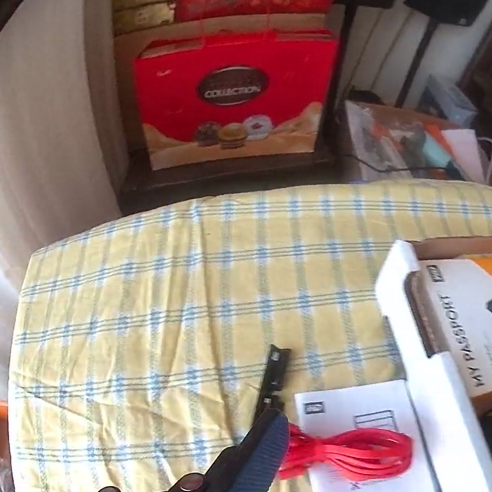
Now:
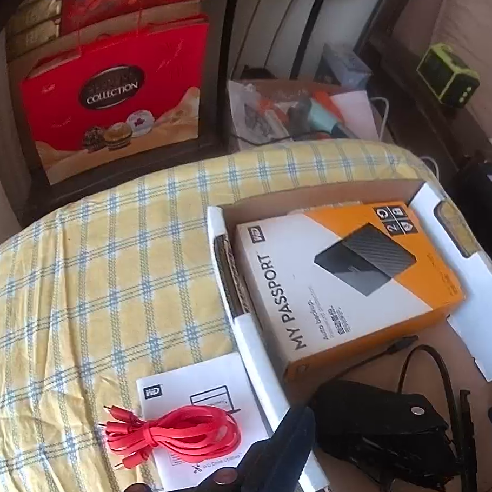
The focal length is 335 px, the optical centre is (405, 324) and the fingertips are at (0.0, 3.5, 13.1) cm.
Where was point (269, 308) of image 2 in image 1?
[452, 346]
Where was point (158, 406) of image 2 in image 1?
[321, 423]
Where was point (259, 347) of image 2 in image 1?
[460, 384]
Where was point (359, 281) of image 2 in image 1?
out of view
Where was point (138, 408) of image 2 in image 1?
[297, 422]
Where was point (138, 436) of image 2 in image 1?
[308, 450]
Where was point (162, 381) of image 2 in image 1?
[325, 399]
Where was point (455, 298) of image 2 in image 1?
out of view
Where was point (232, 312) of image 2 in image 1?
[426, 347]
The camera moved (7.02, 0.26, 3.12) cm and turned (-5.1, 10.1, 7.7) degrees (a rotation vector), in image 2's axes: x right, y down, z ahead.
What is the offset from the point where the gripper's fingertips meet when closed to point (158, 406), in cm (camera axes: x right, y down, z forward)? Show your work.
Same point in image 1: (321, 423)
Lens distortion: too large to triangulate
Depth by eye ≈ 15.7 cm
Right of the camera ≈ -14.9 cm
Down from the camera ≈ 5.0 cm
From the fingertips = (right, down, depth) − fingertips = (-14.9, 5.0, 15.7) − (0.0, 3.5, 13.1) = (-14.9, 1.5, 2.6) cm
Between the fingers? no
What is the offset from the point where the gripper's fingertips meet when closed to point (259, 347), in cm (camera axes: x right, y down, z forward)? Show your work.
Same point in image 1: (460, 384)
Lens distortion: too large to triangulate
Depth by eye ≈ 14.8 cm
Right of the camera ≈ -6.9 cm
Down from the camera ≈ 1.1 cm
From the fingertips = (right, down, depth) − fingertips = (-6.9, 1.1, 14.8) − (0.0, 3.5, 13.1) = (-6.9, -2.4, 1.7) cm
Between the fingers? no
